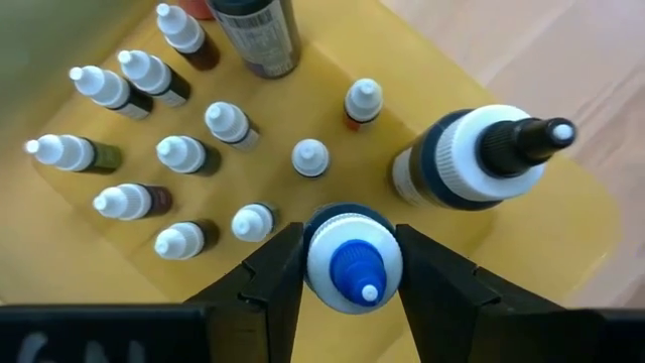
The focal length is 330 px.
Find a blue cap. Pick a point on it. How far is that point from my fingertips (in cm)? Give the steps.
Where the fingertips would meet: pixel (355, 241), depth: about 11.0 cm
Blue cap: pixel (353, 264), depth: about 7.9 cm
Ahead = object depth - fingertip depth = 7.9 - 11.0 = -3.1 cm
Right of the fingertips: about -0.3 cm
Down from the fingertips: about 0.0 cm
Distance = sqrt(ahead^2 + right^2 + down^2) = sqrt((-3.1)^2 + (-0.3)^2 + 0.0^2) = 3.1 cm
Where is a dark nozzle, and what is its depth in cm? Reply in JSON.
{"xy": [510, 147], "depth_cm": 8.0}
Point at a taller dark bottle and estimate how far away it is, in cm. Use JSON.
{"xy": [257, 35], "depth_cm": 13.9}
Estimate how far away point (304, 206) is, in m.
0.19
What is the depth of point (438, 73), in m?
0.19
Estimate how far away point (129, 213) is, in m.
0.16
